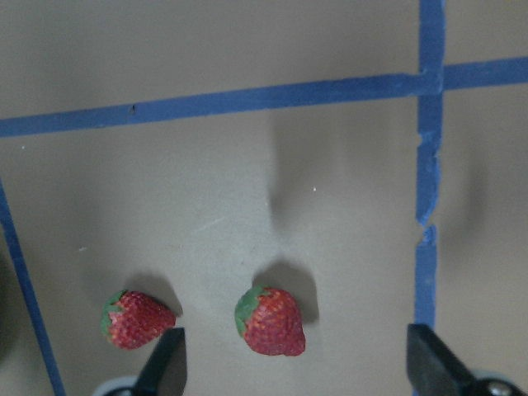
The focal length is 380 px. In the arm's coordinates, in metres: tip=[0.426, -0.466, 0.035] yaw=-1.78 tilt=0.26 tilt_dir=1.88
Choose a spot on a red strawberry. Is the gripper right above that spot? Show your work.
Red strawberry: at (268, 321)
Going straight down, the gripper lands at: (306, 295)
Offset right in the picture ≈ -0.015 m
Offset up in the picture ≈ -0.003 m
Picture right, in the arm's axes = (cos(yaw), sin(yaw)) = (cos(-1.78), sin(-1.78)) = (-0.208, -0.978)
Picture up, in the arm's axes = (-sin(yaw), cos(yaw)) = (0.978, -0.208)
Move = offset right · picture right + offset up · picture up = -0.015 · (-0.208, -0.978) + (-0.003) · (0.978, -0.208) = (0.000, 0.015) m
Target = tip + move = (0.426, -0.466) + (0.000, 0.015) = (0.426, -0.451) m
Distance to move = √(0.000² + 0.015²) = 0.015 m
Lined up (within 0.02 m)? 0.015 < 0.02, so yes
